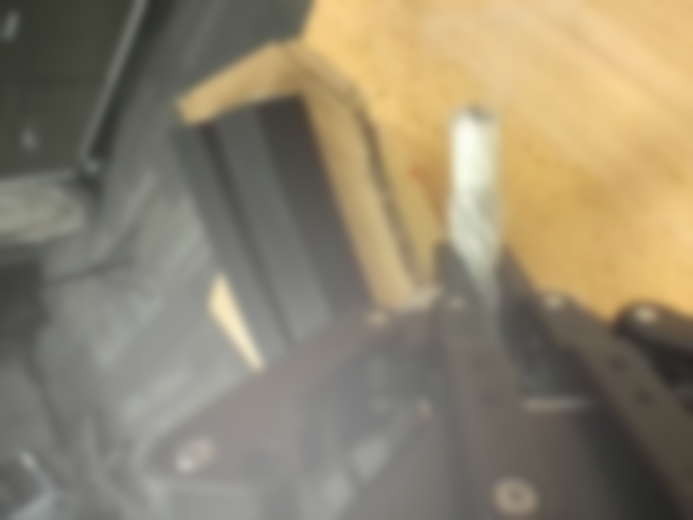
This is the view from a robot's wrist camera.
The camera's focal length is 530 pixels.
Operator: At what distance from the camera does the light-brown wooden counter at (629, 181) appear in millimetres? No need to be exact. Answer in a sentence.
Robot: In camera coordinates, the light-brown wooden counter at (629, 181) has a depth of 189 mm.
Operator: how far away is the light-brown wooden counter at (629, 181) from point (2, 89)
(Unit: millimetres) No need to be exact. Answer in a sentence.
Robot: Point (2, 89) and the light-brown wooden counter at (629, 181) are 2033 mm apart.
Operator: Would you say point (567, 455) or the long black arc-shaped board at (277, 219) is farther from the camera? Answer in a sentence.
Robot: Between point (567, 455) and the long black arc-shaped board at (277, 219), the object deeper in the scene is the long black arc-shaped board at (277, 219).
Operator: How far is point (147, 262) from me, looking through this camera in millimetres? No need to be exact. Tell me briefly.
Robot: Point (147, 262) lies at roughly 2229 mm from the camera.
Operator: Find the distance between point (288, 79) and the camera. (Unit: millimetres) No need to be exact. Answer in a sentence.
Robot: The estimated depth of point (288, 79) from the camera is 174 mm.
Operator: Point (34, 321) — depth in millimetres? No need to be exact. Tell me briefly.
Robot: From the lens, point (34, 321) is about 3278 mm away.
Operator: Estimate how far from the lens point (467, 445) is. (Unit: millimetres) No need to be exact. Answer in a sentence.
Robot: The distance between the camera and point (467, 445) comes out to 73 mm.
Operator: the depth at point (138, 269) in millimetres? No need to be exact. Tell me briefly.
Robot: The z-distance from the camera to point (138, 269) is 2307 mm.
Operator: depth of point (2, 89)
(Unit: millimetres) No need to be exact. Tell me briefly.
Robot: The depth of point (2, 89) is 1761 mm.
